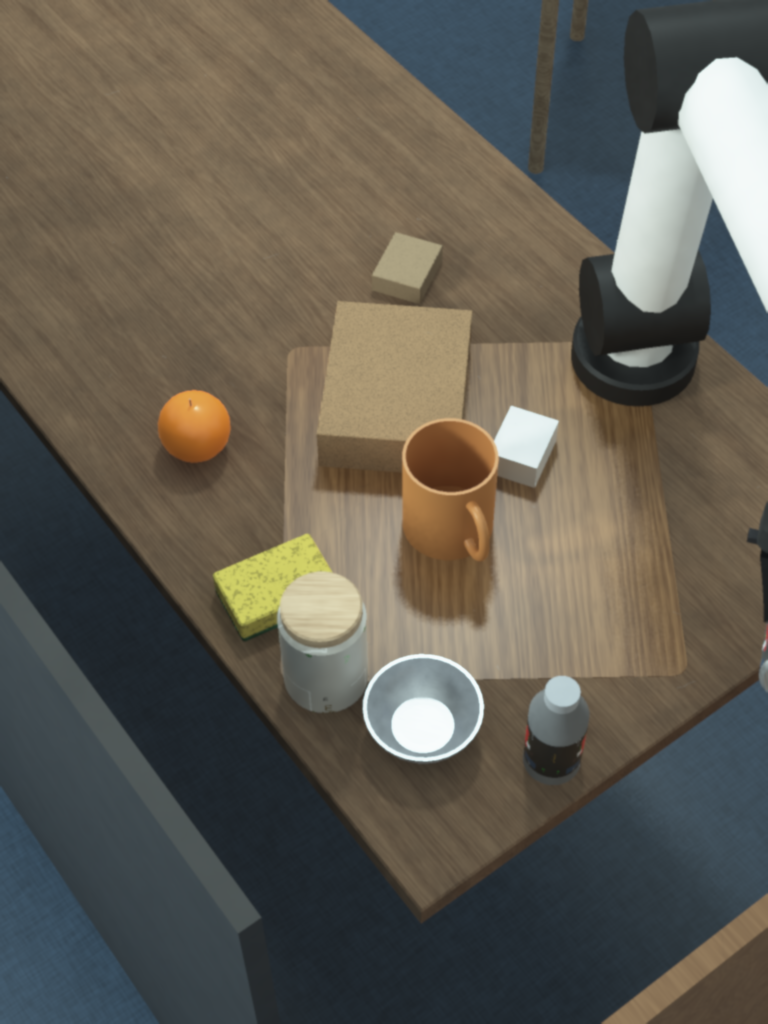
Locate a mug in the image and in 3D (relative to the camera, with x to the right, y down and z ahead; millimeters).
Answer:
[449, 468], at (66, -44, 1675)

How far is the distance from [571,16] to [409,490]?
196.2 cm

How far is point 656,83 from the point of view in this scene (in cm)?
137.4

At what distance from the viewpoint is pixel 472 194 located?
1.949 m

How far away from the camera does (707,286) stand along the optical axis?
1676 millimetres

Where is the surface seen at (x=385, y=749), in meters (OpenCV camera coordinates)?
(0.001, 0.213, 1.494)

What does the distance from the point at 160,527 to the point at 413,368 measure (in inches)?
12.09

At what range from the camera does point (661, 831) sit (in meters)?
2.276

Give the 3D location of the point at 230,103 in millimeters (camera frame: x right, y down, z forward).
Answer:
(-188, -501, 2043)

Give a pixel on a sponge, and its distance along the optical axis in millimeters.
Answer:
(265,584), 1600 millimeters

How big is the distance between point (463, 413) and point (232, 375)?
0.841 feet

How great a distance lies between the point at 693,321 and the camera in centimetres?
168.7

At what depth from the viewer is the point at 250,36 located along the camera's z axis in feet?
6.941

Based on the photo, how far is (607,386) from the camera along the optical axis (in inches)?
68.71

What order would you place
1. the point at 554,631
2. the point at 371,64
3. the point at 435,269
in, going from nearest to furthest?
the point at 554,631, the point at 435,269, the point at 371,64

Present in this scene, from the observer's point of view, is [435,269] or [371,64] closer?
[435,269]

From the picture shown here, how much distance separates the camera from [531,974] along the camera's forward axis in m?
2.162

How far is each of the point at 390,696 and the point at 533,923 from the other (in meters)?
0.775
